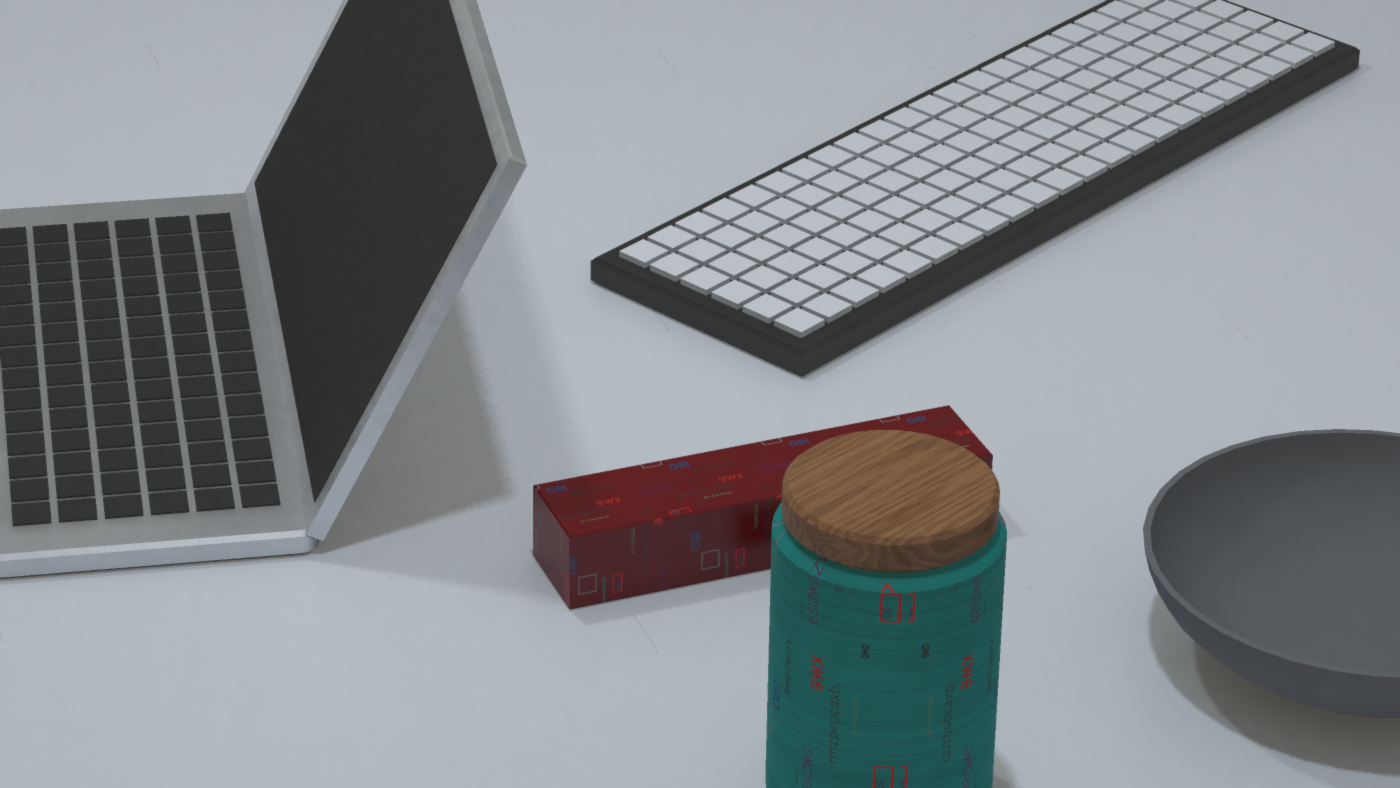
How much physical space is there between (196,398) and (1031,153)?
44.6cm

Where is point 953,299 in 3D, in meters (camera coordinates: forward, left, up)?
(1.994, -0.117, 0.044)

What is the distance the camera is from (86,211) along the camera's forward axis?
2031 mm

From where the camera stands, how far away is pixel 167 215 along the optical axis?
6.656ft

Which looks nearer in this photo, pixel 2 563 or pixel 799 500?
pixel 799 500

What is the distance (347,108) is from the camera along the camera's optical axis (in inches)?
76.48

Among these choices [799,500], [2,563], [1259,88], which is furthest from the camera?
[1259,88]

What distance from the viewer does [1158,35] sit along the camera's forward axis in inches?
86.82

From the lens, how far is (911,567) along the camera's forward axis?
1.554m

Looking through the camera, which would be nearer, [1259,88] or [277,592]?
[277,592]

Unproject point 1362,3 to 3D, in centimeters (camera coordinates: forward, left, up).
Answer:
(227.9, -35.0, 20.6)

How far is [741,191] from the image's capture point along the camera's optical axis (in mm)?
2047

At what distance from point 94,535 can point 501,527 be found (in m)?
0.170

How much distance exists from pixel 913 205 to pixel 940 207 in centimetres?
1.3

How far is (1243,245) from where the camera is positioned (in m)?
2.043

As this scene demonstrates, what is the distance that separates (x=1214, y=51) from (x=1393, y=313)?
0.816 ft

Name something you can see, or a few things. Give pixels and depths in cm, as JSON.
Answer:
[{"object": "jar", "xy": [885, 616], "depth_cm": 156.0}]

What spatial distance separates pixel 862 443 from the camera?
1.606 metres
